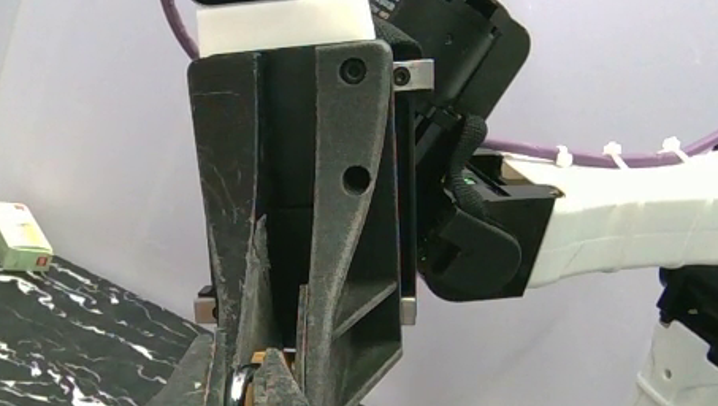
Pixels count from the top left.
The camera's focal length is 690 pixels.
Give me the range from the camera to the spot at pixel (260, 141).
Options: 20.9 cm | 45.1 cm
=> 20.9 cm
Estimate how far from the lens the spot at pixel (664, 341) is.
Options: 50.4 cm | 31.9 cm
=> 50.4 cm
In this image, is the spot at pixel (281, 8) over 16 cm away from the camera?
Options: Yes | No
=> Yes
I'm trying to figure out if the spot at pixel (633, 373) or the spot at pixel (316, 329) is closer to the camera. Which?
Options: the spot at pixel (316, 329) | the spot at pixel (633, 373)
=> the spot at pixel (316, 329)
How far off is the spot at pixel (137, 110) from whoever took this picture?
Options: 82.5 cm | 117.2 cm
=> 82.5 cm
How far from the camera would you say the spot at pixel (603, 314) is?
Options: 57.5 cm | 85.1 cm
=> 85.1 cm
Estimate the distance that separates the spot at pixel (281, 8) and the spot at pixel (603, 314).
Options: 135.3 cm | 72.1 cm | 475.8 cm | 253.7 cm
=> 72.1 cm
